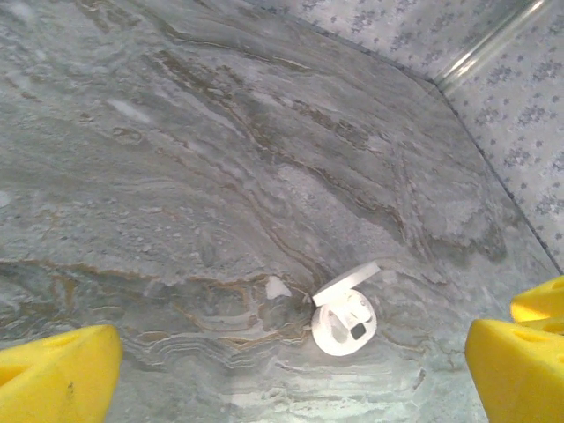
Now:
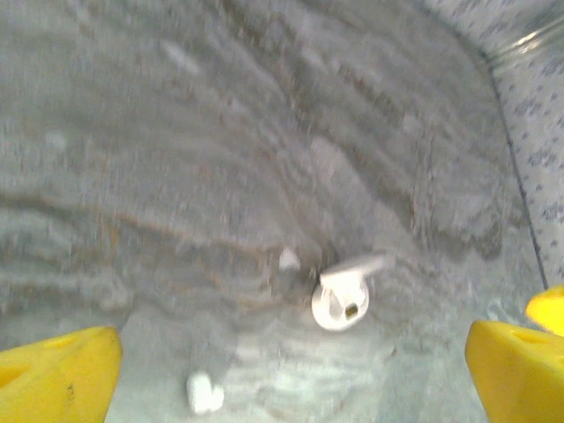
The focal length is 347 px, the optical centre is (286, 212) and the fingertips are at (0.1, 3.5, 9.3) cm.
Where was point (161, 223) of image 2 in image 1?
[124, 268]
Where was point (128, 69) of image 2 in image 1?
[74, 125]
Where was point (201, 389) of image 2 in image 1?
out of view
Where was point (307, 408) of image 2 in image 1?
out of view
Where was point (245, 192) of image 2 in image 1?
[215, 226]
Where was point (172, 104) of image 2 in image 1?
[124, 152]
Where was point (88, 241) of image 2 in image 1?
[39, 297]
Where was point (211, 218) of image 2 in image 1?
[180, 256]
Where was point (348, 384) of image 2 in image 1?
[377, 421]
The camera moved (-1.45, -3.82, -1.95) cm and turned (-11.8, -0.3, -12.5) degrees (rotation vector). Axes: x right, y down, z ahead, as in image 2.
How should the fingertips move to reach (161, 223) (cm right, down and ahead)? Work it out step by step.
In image 1: (124, 268)
Lens distortion: small
With the camera's turn undone = (124, 268) rotated by (11.8, 0.3, 12.5) degrees = (126, 161)
Shift in y = 161 - 223 = -62 px
Pixels from centre = 161 - 212 = -51 px
Depth = (focal length * move down - pixels from centre * move ahead) / shift = (347 * (-3.82) - (-51) * (-1.95)) / (-62) = (-1325.54 - 99.45) / (-62) = -1424.99 / (-62) = 23.0 cm
Right of the camera = (x - centre x) * depth / focal length = (161 - 286) * 23.0 / 347 = -8.3 cm
Down from the camera = (y - centre y) * depth / focal length = (223 - 212) * 23.0 / 347 = 0.7 cm
Offset = (right, down, depth) - fingertips = (-8.3, 0.7, 23.0) - (0.1, 3.5, 9.3) = (-8.4, -2.8, 13.7) cm
Would closing now pinch that exact spot? no
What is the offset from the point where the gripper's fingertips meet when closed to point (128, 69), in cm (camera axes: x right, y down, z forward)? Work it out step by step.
In image 1: (74, 125)
Lens distortion: small
With the camera's turn undone = (74, 125) rotated by (11.8, 0.3, 12.5) degrees = (91, -5)
Shift in y = -5 - 69 = -74 px
Pixels from centre = -5 - 212 = -217 px
Depth = (focal length * move down - pixels from centre * move ahead) / shift = (347 * (-3.82) - (-217) * (-1.95)) / (-74) = (-1325.54 - 423.15) / (-74) = -1748.69 / (-74) = 23.6 cm
Right of the camera ~ -10.9 cm
Down from the camera ~ -9.8 cm
Offset = (right, down, depth) - fingertips = (-10.9, -9.8, 23.6) - (0.1, 3.5, 9.3) = (-11.0, -13.3, 14.3) cm
Would closing now pinch that exact spot? no
